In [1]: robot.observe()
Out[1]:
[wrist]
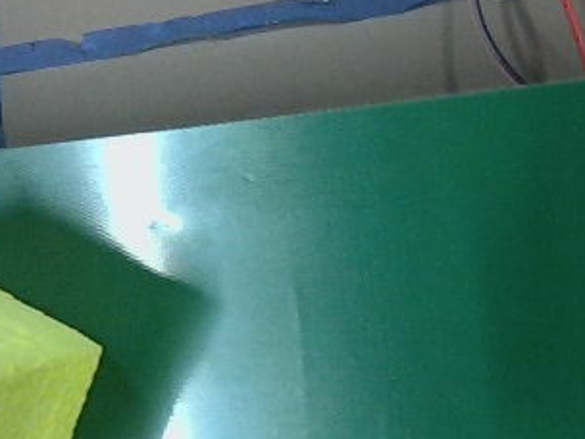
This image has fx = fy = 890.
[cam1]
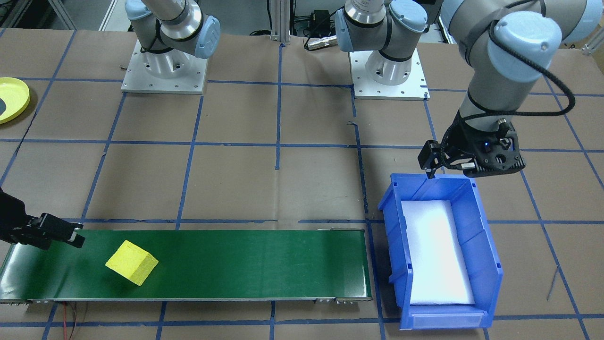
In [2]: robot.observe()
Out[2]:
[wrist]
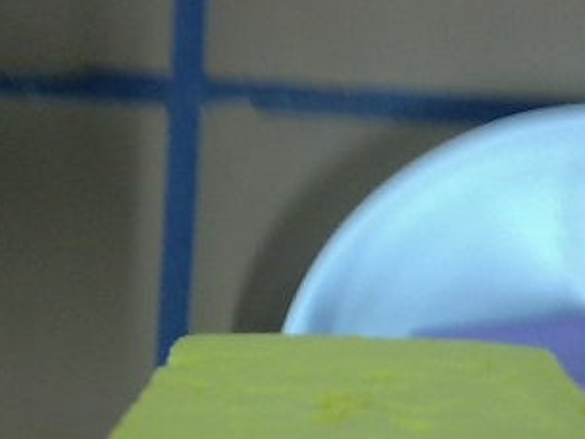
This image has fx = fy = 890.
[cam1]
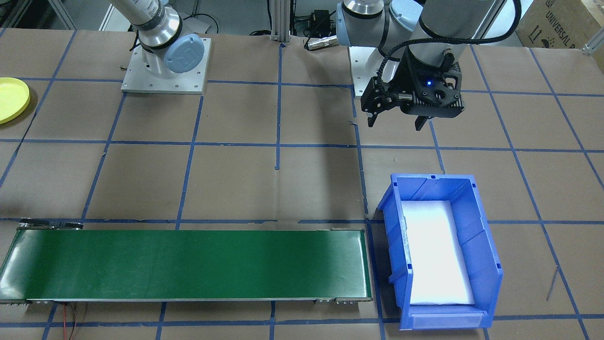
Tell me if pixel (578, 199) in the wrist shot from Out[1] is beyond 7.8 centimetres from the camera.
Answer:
yep
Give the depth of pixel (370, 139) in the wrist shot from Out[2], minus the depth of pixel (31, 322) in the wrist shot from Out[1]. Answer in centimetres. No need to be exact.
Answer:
5 centimetres
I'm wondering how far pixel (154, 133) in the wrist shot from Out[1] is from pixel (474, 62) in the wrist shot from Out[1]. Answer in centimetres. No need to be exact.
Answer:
10 centimetres
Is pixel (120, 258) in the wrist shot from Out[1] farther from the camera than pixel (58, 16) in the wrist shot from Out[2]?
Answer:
nope
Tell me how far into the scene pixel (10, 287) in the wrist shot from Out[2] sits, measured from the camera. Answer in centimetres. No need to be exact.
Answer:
27 centimetres
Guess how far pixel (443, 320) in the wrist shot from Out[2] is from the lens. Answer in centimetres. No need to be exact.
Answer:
29 centimetres
